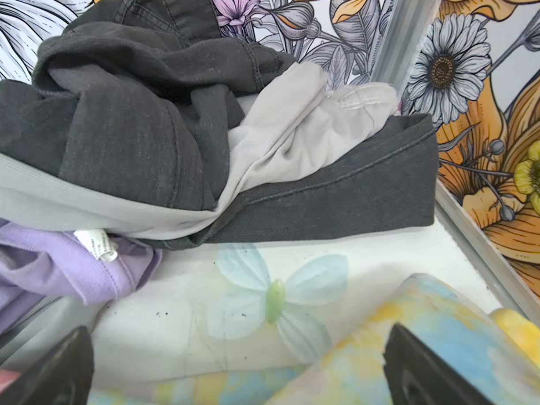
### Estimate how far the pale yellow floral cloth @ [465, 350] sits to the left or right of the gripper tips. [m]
Right by 0.101 meters.

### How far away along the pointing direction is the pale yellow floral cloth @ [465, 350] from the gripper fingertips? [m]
0.020 meters.

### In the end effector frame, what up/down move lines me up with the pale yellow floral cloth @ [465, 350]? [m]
Down by 0.036 meters.

